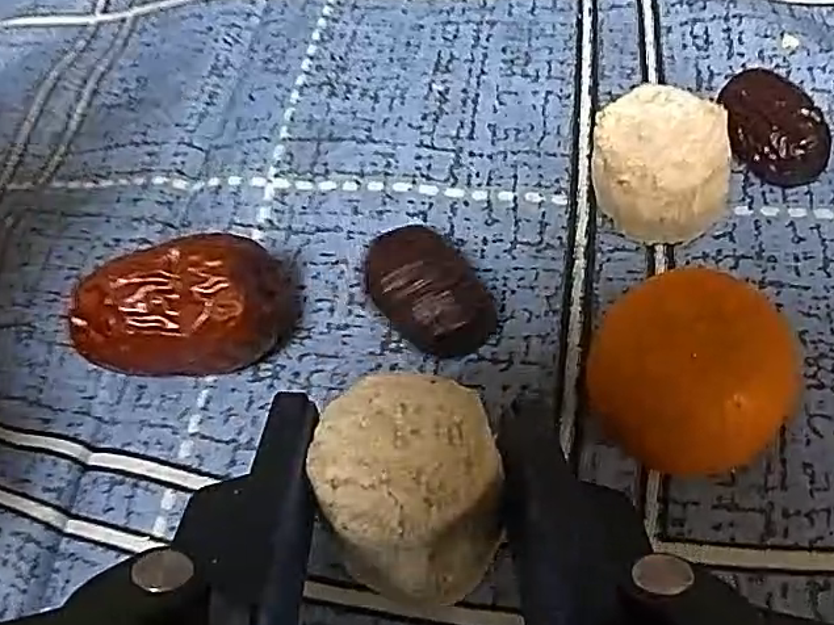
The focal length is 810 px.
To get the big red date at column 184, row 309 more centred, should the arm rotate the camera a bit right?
no
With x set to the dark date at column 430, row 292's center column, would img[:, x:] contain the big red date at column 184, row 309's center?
no
